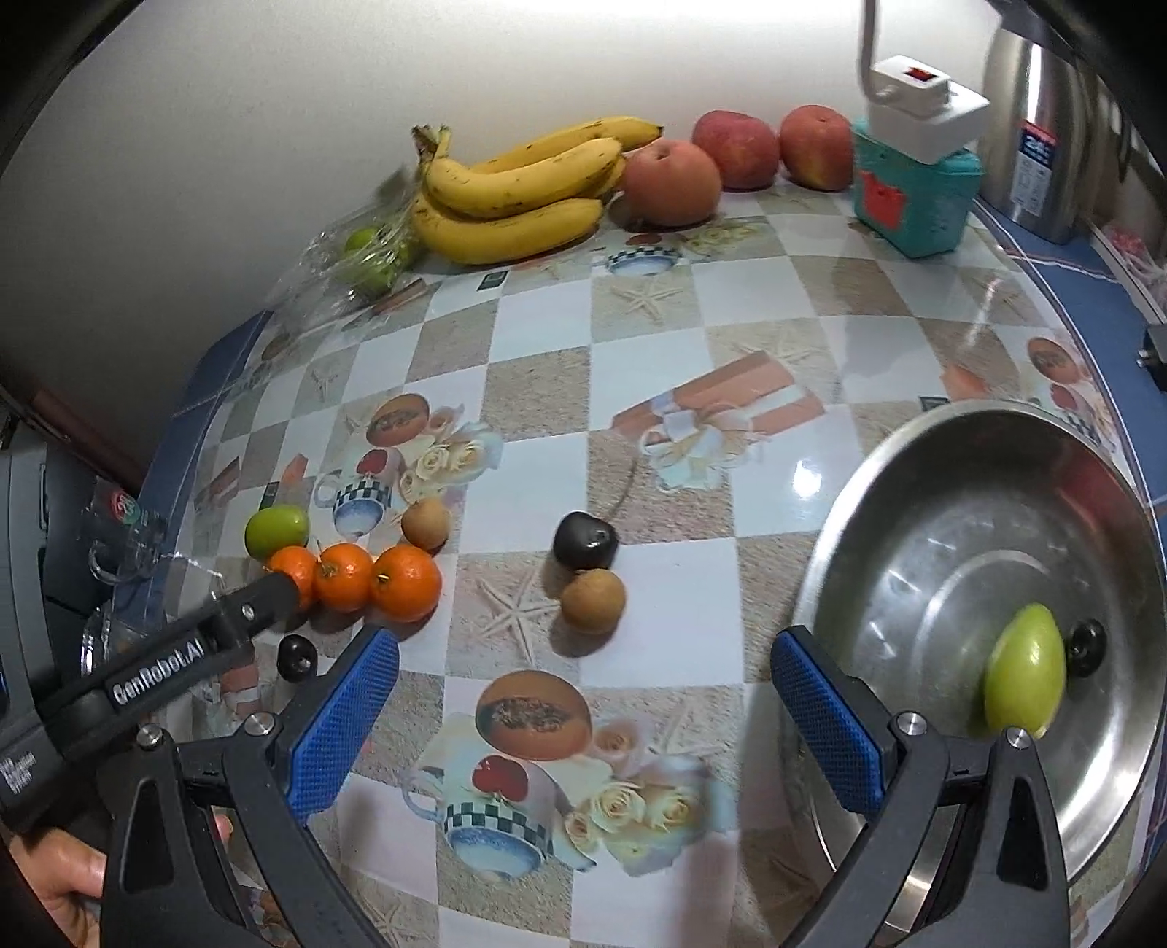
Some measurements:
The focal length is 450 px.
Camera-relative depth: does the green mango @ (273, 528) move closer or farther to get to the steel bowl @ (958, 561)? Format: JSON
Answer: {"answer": "closer"}
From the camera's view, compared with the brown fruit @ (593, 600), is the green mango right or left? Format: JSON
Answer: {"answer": "left"}
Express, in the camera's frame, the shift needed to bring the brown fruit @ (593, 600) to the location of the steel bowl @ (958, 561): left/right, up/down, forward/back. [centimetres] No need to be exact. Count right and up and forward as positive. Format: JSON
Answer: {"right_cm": 16, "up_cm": 1, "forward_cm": -2}
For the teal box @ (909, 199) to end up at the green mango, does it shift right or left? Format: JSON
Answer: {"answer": "left"}
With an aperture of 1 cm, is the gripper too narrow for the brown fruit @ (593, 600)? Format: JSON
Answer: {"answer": true}
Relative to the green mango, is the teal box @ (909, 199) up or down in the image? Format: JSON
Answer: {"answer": "up"}
